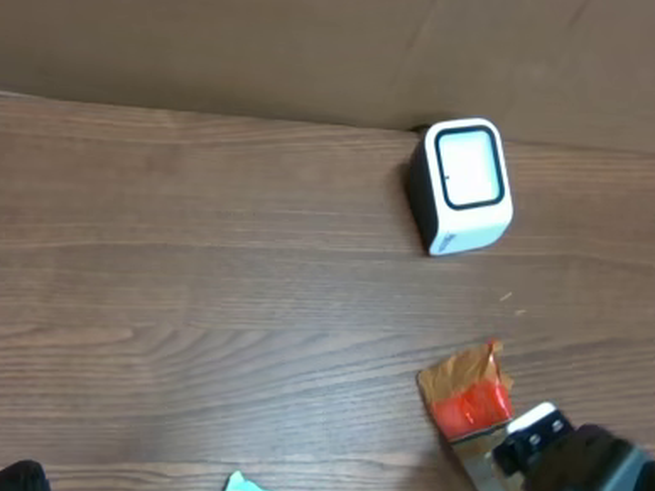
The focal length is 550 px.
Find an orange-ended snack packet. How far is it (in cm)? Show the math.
Pixel: (466, 383)
Edges: (427, 407), (508, 378)
Span in the image = √((508 − 427)² + (407 − 378)²) = 86 px
Physical span ≈ 8.6 cm
Depth = focal length × physical span / span in the image = 550 × 8.6 / 86 = 55.0 cm
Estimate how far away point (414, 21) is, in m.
0.52
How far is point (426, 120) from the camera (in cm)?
65.7
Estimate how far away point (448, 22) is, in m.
0.52
